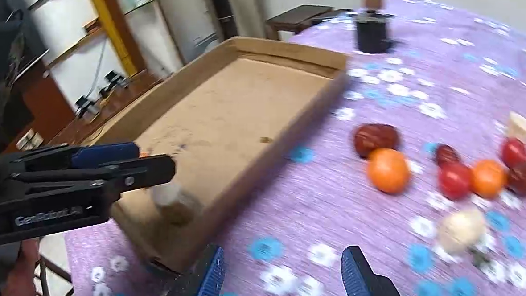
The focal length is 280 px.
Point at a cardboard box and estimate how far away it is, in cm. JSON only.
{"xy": [230, 115], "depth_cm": 31.5}
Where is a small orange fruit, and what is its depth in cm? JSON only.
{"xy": [389, 172], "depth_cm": 19.9}
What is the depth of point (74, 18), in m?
1.207
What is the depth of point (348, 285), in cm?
10.6
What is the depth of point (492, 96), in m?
0.265
